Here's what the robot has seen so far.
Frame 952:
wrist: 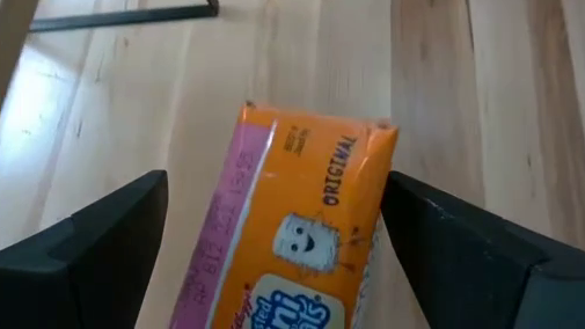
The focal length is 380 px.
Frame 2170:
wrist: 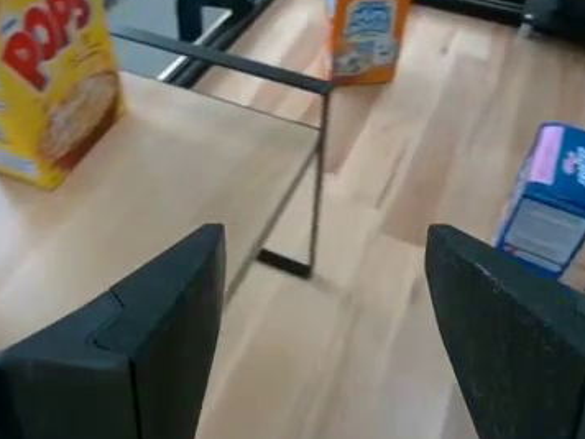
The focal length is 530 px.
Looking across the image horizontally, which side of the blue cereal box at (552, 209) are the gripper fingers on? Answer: Left.
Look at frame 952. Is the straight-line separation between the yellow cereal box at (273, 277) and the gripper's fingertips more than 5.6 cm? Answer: No.
